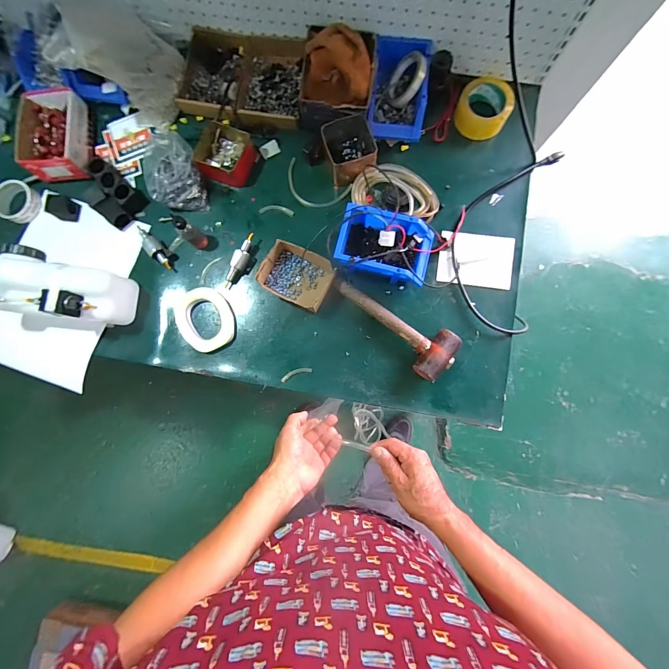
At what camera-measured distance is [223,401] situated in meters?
1.394

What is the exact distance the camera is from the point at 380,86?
0.724m

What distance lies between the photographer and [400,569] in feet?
0.986

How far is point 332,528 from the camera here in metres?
0.384

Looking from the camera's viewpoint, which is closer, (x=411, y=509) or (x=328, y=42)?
(x=411, y=509)

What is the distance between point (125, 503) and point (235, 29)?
1641 millimetres

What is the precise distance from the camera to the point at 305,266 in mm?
694

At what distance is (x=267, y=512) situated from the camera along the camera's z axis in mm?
407

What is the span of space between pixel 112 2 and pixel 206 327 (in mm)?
600

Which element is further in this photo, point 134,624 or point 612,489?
point 612,489

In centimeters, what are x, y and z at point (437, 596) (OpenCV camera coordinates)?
(8.5, 21.6, 27.0)

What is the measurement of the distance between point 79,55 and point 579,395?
1.749 meters

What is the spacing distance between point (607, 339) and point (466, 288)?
0.990 metres

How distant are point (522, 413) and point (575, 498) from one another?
0.424m

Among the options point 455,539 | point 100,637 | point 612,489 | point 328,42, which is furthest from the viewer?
point 612,489

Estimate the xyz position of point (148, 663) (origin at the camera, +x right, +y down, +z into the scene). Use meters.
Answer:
(-0.121, 0.214, 0.213)

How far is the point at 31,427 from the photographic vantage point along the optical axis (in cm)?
133.8

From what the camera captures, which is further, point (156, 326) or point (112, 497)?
point (112, 497)

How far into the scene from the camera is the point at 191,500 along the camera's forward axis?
137.6 centimetres

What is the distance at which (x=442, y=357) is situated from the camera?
2.007ft

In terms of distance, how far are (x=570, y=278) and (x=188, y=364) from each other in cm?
138.3

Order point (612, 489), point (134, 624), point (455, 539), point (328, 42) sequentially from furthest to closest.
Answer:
point (612, 489), point (328, 42), point (455, 539), point (134, 624)

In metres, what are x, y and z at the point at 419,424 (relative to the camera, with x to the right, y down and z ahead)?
(0.350, 0.370, 1.351)
